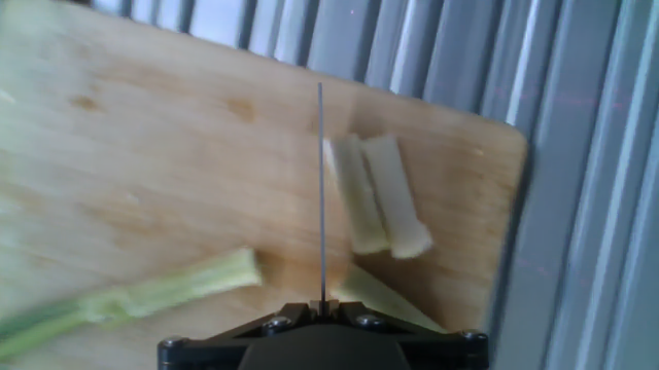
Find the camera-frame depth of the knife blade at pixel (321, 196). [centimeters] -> It's about 30 cm away.
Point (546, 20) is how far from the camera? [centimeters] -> Somewhere near 30 cm.
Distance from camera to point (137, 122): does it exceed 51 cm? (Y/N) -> N
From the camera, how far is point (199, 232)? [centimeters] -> Maybe 30 cm.
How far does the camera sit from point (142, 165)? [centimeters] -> Estimated at 30 cm.
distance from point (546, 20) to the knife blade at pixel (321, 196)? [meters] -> I'd say 0.18 m.
